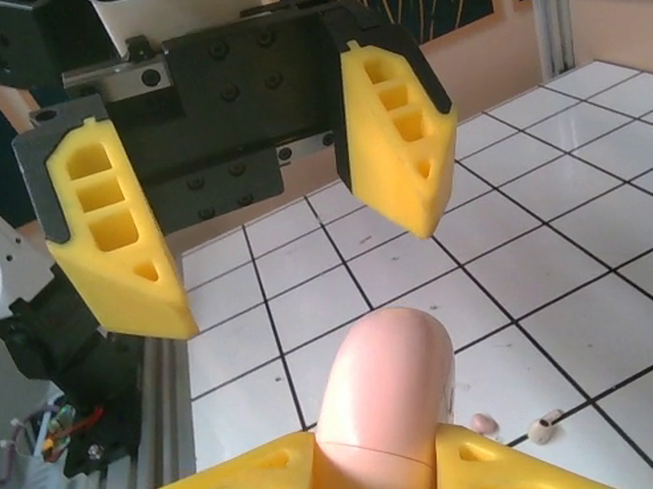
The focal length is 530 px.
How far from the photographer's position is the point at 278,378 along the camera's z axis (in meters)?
0.49

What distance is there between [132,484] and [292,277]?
0.885 ft

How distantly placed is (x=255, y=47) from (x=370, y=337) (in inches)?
4.95

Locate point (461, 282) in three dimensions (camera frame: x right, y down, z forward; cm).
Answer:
(13.2, 3.8, 50.5)

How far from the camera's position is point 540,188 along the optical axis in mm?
581

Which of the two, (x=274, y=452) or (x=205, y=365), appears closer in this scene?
(x=274, y=452)

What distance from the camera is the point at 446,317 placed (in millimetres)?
474

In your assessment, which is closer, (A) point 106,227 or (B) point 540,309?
(A) point 106,227

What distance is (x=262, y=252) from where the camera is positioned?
2.291ft

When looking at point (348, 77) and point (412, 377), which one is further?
point (348, 77)

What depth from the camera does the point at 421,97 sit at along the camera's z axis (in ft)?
0.53

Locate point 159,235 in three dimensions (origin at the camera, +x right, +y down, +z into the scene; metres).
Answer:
(-0.043, -0.002, 0.138)

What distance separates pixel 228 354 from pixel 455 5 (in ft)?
2.01

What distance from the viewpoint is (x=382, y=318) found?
95mm

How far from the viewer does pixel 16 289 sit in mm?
462

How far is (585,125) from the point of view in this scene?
2.148ft

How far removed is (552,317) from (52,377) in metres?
0.46
